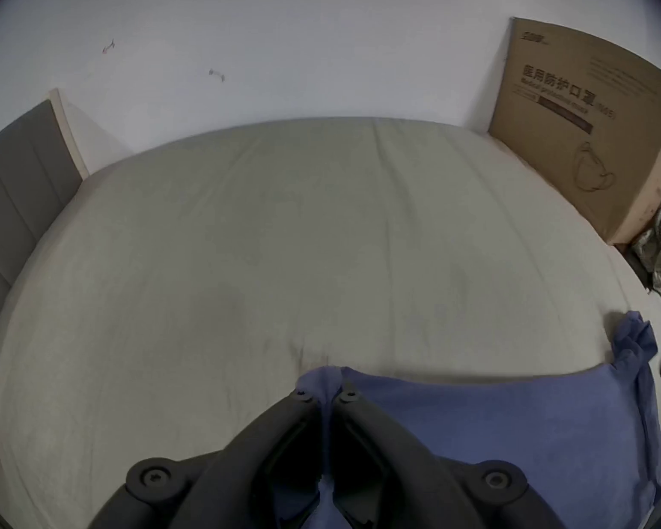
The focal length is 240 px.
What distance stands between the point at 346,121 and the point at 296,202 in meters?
0.428

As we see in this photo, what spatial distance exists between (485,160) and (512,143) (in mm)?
309

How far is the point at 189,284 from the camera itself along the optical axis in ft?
0.765

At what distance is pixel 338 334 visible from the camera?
0.660ft

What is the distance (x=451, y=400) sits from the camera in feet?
0.498

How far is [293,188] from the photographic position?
35.1 cm

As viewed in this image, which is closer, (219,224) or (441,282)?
(441,282)

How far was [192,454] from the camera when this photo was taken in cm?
12.8

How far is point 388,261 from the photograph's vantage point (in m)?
0.257

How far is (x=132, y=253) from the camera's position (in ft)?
0.870

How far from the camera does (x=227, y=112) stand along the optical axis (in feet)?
1.934

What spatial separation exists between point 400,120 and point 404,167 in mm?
368

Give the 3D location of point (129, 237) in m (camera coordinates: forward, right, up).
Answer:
(0.289, -0.310, 0.045)

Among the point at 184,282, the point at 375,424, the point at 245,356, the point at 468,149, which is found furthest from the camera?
the point at 468,149

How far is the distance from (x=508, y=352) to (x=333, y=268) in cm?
19.8

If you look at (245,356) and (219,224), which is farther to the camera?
(219,224)

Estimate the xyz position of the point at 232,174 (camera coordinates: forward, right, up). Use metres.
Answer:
(0.391, -0.173, 0.162)

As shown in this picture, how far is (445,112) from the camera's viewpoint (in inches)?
25.86

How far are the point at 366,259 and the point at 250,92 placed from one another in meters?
0.631

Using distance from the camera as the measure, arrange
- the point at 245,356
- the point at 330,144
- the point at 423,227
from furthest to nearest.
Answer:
the point at 330,144, the point at 423,227, the point at 245,356

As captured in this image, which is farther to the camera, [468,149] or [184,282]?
[468,149]

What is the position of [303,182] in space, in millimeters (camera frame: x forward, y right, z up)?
(362, -42, 127)

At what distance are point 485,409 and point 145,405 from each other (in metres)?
0.287
